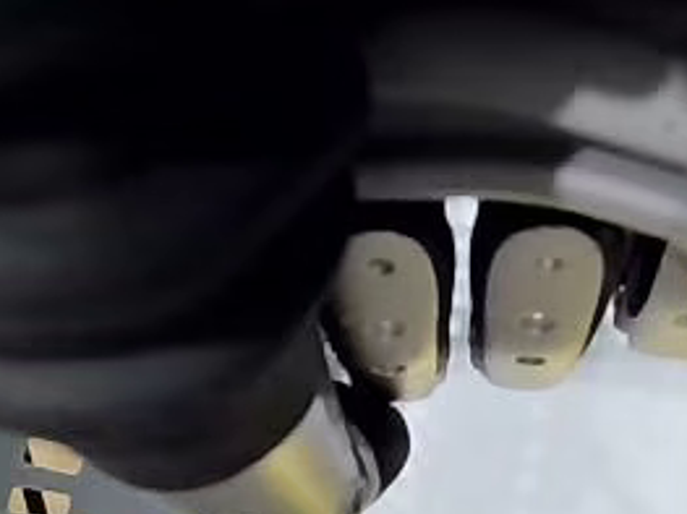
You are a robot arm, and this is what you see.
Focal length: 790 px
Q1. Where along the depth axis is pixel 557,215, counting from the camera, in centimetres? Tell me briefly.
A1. Pixel 557,215 lies at roughly 8.1 centimetres from the camera.

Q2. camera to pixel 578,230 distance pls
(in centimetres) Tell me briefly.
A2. Measured from the camera, pixel 578,230 is 8.2 centimetres away.

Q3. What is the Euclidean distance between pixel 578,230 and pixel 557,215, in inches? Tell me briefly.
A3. The real-world distance between pixel 578,230 and pixel 557,215 is approximately 0.1 inches.

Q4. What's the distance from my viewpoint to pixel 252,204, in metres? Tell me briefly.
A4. The depth of pixel 252,204 is 0.058 metres.

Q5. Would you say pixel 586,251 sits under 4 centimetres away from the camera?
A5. no

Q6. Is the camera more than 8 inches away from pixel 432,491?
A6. yes

